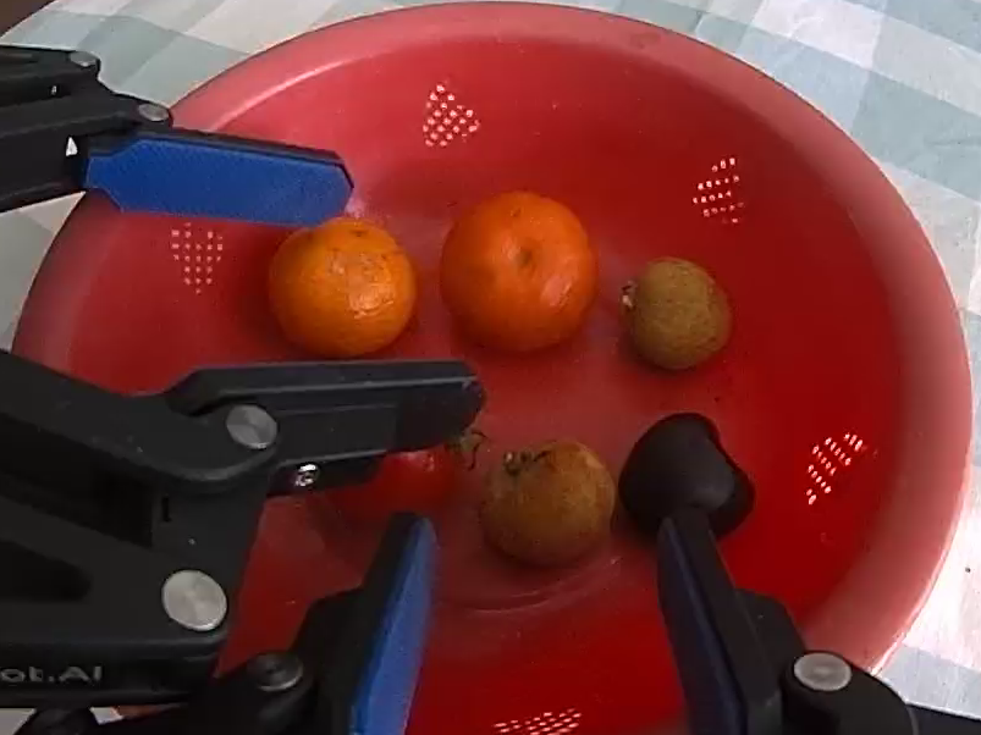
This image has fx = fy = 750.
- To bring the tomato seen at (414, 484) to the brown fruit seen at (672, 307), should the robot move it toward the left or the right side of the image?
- right
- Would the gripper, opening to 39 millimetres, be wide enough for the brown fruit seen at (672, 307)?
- yes
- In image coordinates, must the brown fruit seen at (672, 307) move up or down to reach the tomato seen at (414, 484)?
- down
